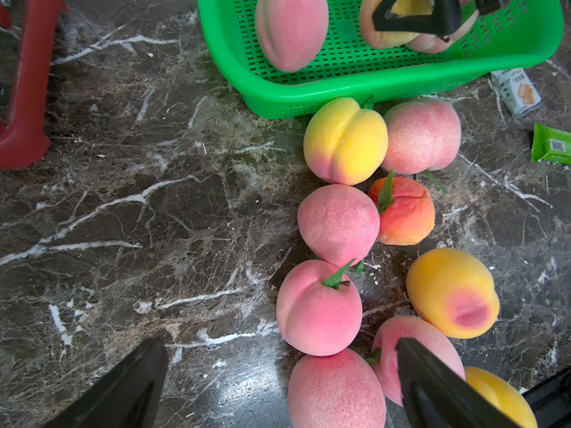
Input: Tapping the leaf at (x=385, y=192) on its left edge sends it which way, away from the centre or toward the centre of the image?
Output: Away from the centre.
Input: Relative to the leaf, is the camera's pointing error a rightward one?
Output: No.
Input: Would the green basket at (x=511, y=39) sit on the left once the photo is rotated through 180 degrees?
Output: Yes.
Input: Which of the image's two halves, left or right, should you print if you want the part of the green basket at (x=511, y=39) in the print?
Output: Right.
